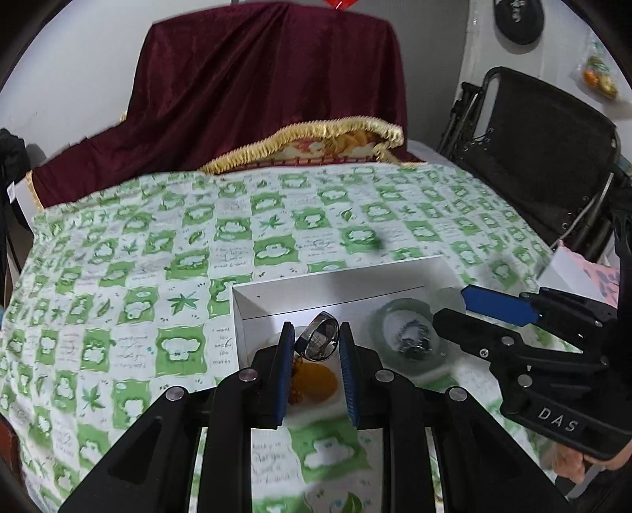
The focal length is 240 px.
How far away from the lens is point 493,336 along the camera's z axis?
0.09 m

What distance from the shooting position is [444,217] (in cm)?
32.5

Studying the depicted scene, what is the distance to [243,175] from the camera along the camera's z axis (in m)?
0.35

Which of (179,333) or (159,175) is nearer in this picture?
(179,333)

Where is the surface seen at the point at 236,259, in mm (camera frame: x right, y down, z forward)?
(-79, -9, 232)

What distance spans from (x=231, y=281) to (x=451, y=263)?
241 millimetres

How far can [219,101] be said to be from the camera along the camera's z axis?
0.27 meters

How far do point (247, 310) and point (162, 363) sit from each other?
8.3 centimetres

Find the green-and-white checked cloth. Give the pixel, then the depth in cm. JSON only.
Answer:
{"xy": [158, 276], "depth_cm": 20.5}

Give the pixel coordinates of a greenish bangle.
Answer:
(407, 312)

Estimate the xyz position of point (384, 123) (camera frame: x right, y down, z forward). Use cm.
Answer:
(11.3, -24.3, 34.3)

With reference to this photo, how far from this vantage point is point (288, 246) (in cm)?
25.0

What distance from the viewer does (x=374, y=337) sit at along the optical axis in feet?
0.60

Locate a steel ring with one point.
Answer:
[318, 341]

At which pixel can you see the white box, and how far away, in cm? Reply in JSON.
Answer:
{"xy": [332, 281], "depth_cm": 18.3}

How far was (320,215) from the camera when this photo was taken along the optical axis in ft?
0.96

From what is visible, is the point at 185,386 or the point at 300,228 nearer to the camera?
the point at 185,386

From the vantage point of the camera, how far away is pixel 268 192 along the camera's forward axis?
31.9 centimetres

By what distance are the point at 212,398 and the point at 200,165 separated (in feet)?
1.22

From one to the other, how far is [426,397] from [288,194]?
299 millimetres

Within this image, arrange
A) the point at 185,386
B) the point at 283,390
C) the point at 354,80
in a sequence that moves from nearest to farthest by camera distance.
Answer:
the point at 283,390 → the point at 185,386 → the point at 354,80
